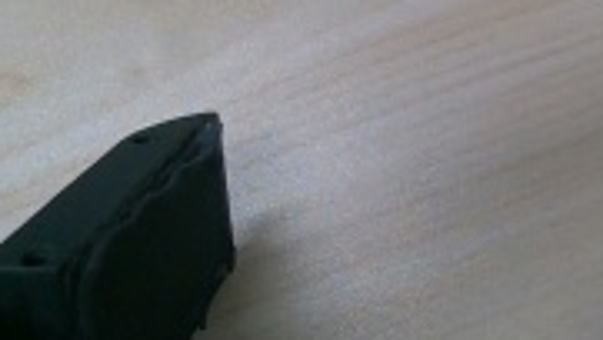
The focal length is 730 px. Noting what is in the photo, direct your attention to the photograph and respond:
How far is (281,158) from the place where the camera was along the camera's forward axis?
0.374 ft

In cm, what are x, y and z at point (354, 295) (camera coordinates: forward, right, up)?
(10.3, 0.8, -1.7)

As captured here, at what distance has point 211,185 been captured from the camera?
3.44 inches

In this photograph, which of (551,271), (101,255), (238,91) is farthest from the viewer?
(238,91)

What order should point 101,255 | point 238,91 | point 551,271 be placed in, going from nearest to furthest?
1. point 101,255
2. point 551,271
3. point 238,91

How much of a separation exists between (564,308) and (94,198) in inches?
2.42

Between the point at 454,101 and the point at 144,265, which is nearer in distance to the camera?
the point at 144,265

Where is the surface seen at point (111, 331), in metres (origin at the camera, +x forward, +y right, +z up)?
(0.069, -0.016, -0.014)

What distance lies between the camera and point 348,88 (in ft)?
0.384

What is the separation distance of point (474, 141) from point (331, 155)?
0.072ft

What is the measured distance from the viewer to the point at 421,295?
101 mm

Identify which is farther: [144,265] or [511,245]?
[511,245]

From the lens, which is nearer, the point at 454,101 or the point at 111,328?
the point at 111,328

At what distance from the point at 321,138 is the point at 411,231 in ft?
0.069

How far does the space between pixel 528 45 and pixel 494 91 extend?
0.035ft

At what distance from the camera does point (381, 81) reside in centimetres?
11.6

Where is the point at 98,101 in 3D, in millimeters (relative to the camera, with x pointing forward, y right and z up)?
(124, -32, 11)

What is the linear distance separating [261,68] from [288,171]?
0.019 meters

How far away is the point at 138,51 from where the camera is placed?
12.7 cm

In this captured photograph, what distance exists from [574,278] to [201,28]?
73mm

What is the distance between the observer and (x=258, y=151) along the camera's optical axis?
0.115 meters

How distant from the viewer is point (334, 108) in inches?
4.56

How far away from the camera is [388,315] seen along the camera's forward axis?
3.96 inches
